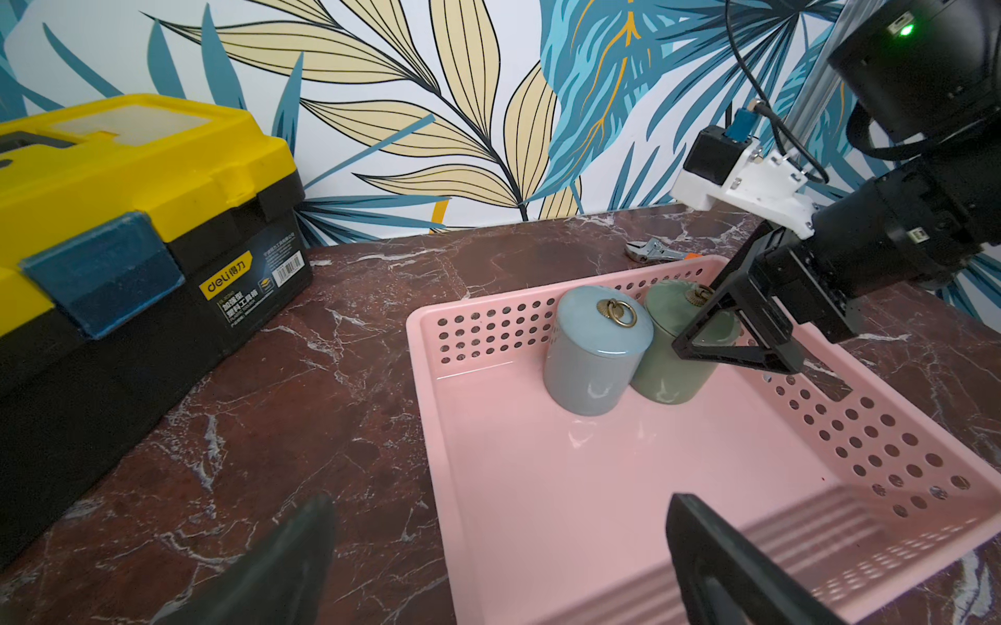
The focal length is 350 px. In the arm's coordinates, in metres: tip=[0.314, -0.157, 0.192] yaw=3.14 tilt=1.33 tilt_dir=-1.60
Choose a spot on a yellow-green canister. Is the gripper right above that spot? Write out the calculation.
Yellow-green canister: at (669, 378)
Going straight down, the gripper lands at: (481, 604)
Gap right in the picture ≈ 0.166 m
Gap up in the picture ≈ 0.161 m
Picture right, in the arm's axes = (cos(yaw), sin(yaw)) = (cos(3.14), sin(3.14)) = (-1.000, 0.002)
Picture up, in the arm's axes = (-sin(yaw), cos(yaw)) = (-0.002, -1.000)
Move = gap right * picture right + gap up * picture up = 0.166 * (-1.000, 0.002) + 0.161 * (-0.002, -1.000) = (-0.166, -0.161) m
New position = tip + move = (0.314, -0.157) + (-0.166, -0.161) = (0.148, -0.318) m
Distance to move = sqrt((-0.166)^2 + (-0.161)^2) = 0.231 m
Lined up (within 0.02 m)? 0.231 >= 0.02, so no
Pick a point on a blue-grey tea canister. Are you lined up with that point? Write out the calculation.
Blue-grey tea canister: at (602, 335)
Going straight down, the gripper lands at: (481, 604)
Gap right in the picture ≈ 0.089 m
Gap up in the picture ≈ 0.155 m
Picture right, in the arm's axes = (cos(yaw), sin(yaw)) = (cos(3.14), sin(3.14)) = (-1.000, 0.002)
Picture up, in the arm's axes = (-sin(yaw), cos(yaw)) = (-0.002, -1.000)
Move = gap right * picture right + gap up * picture up = 0.089 * (-1.000, 0.002) + 0.155 * (-0.002, -1.000) = (-0.089, -0.155) m
New position = tip + move = (0.314, -0.157) + (-0.089, -0.155) = (0.225, -0.312) m
Distance to move = sqrt((-0.089)^2 + (-0.155)^2) = 0.179 m
Lined up (within 0.02 m)? 0.179 >= 0.02, so no
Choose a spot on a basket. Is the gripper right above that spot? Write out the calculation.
Basket: at (846, 485)
Going straight down, the gripper lands at: (481, 604)
Gap right in the picture ≈ 0.304 m
Gap up in the picture ≈ 0.090 m
Picture right, in the arm's axes = (cos(yaw), sin(yaw)) = (cos(3.14), sin(3.14)) = (-1.000, 0.002)
Picture up, in the arm's axes = (-sin(yaw), cos(yaw)) = (-0.002, -1.000)
Move = gap right * picture right + gap up * picture up = 0.304 * (-1.000, 0.002) + 0.090 * (-0.002, -1.000) = (-0.304, -0.089) m
New position = tip + move = (0.314, -0.157) + (-0.304, -0.089) = (0.010, -0.246) m
Distance to move = sqrt((-0.304)^2 + (-0.089)^2) = 0.317 m
Lined up (within 0.02 m)? 0.317 >= 0.02, so no
